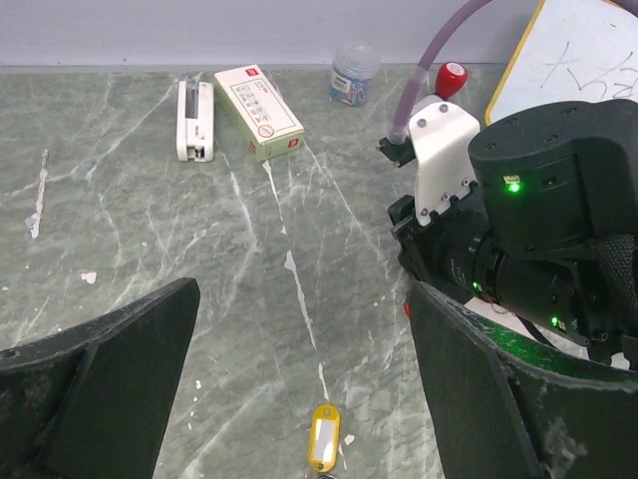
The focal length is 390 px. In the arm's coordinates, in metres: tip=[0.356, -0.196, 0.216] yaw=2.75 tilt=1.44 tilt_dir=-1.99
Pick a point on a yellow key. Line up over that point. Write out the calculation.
Yellow key: pixel (324, 437)
Where the gripper would land: (271, 397)
Offset right in the picture ≈ 0.045 m
Offset up in the picture ≈ -0.029 m
Picture right, in the arm's axes = (cos(yaw), sin(yaw)) = (cos(2.75), sin(2.75)) = (-0.924, 0.382)
Picture up, in the arm's axes = (-sin(yaw), cos(yaw)) = (-0.382, -0.924)
Move = offset right · picture right + offset up · picture up = 0.045 · (-0.924, 0.382) + (-0.029) · (-0.382, -0.924) = (-0.031, 0.044) m
New position = tip + move = (0.356, -0.196) + (-0.031, 0.044) = (0.325, -0.152) m
Distance to move = √((-0.031)² + 0.044²) = 0.054 m
Lined up before moving (within 0.02 m)? 0.054 ≥ 0.02, so no
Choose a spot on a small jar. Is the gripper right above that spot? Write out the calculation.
Small jar: pixel (355, 72)
Where the gripper would land: (271, 397)
Offset right in the picture ≈ 0.069 m
Offset up in the picture ≈ 0.369 m
Picture right, in the arm's axes = (cos(yaw), sin(yaw)) = (cos(2.75), sin(2.75)) = (-0.924, 0.382)
Picture up, in the arm's axes = (-sin(yaw), cos(yaw)) = (-0.382, -0.924)
Move = offset right · picture right + offset up · picture up = 0.069 · (-0.924, 0.382) + 0.369 · (-0.382, -0.924) = (-0.205, -0.315) m
New position = tip + move = (0.356, -0.196) + (-0.205, -0.315) = (0.151, -0.511) m
Distance to move = √((-0.205)² + (-0.315)²) = 0.376 m
Lined up (within 0.02 m)? 0.376 ≥ 0.02, so no
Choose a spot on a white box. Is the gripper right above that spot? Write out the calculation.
White box: pixel (257, 112)
Where the gripper would land: (271, 397)
Offset right in the picture ≈ -0.041 m
Offset up in the picture ≈ 0.284 m
Picture right, in the arm's axes = (cos(yaw), sin(yaw)) = (cos(2.75), sin(2.75)) = (-0.924, 0.382)
Picture up, in the arm's axes = (-sin(yaw), cos(yaw)) = (-0.382, -0.924)
Move = offset right · picture right + offset up · picture up = -0.041 · (-0.924, 0.382) + 0.284 · (-0.382, -0.924) = (-0.071, -0.278) m
New position = tip + move = (0.356, -0.196) + (-0.071, -0.278) = (0.285, -0.474) m
Distance to move = √((-0.071)² + (-0.278)²) = 0.287 m
Lined up (within 0.02 m)? 0.287 ≥ 0.02, so no
